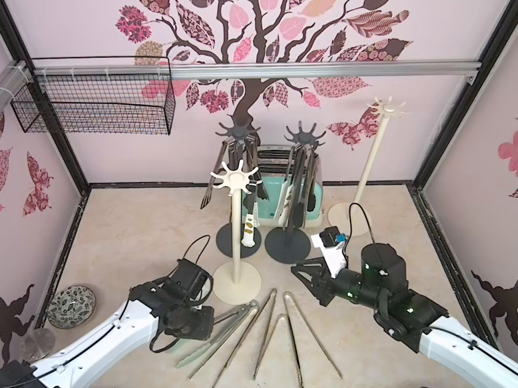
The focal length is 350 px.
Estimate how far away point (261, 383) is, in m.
0.829
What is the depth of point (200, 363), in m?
0.850
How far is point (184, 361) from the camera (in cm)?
82.9
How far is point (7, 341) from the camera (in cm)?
87.3
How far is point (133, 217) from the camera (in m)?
1.148
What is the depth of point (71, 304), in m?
0.931
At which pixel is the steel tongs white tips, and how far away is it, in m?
(283, 209), 0.861 m
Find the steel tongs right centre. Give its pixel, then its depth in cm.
(286, 296), 96.6 cm
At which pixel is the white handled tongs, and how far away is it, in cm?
(253, 220), 73.7 cm
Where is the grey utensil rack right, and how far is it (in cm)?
(291, 244), 107.1 cm
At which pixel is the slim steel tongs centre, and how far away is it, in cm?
(266, 327), 89.5 cm
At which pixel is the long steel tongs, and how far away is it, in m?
(254, 309), 0.938 m
